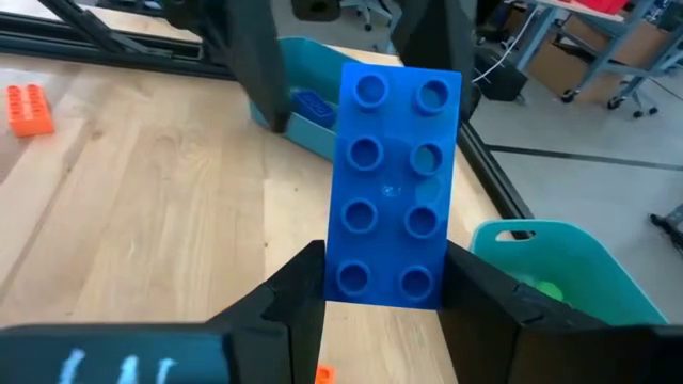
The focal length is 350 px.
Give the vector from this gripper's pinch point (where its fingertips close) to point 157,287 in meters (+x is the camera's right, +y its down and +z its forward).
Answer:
(-0.161, 0.058, 0.168)

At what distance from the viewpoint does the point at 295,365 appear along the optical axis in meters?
0.065

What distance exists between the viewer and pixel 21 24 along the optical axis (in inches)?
18.22

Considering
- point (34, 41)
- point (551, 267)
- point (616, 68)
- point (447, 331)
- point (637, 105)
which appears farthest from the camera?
point (637, 105)

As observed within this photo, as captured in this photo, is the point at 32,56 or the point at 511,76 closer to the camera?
the point at 32,56

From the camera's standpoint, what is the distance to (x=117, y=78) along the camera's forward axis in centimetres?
45.7

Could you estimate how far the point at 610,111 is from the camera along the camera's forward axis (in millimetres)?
3094

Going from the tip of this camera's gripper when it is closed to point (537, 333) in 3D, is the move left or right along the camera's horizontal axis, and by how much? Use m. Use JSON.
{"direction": "right", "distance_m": 0.020}

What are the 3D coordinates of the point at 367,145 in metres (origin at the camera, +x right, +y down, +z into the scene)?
(0.006, -0.012, 0.089)

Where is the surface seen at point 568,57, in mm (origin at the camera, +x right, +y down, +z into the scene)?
(1924, -1166, 2928)

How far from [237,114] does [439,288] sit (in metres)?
0.426

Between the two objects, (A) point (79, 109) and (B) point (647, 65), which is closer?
(A) point (79, 109)

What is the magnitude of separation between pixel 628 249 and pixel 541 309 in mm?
2258

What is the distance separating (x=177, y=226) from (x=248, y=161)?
0.377 ft

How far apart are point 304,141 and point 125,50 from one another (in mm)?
289

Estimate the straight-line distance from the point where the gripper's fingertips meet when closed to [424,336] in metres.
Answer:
0.227

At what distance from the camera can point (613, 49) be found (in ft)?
8.687

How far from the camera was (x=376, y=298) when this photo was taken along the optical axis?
3.53 inches

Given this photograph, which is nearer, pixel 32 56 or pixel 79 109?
pixel 79 109

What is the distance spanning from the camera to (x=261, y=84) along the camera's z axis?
0.306ft

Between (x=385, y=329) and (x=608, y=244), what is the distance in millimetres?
1989

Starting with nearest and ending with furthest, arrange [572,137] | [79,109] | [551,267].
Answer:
[551,267] → [79,109] → [572,137]

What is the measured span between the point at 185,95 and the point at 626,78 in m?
3.733

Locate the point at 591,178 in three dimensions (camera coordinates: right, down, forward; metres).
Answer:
(1.587, -0.093, 2.188)

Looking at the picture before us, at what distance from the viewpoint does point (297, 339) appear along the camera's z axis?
0.066 m

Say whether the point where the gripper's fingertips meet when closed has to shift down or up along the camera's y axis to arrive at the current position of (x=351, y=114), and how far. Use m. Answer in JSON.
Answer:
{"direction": "up", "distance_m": 0.039}

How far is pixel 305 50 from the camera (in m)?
0.489
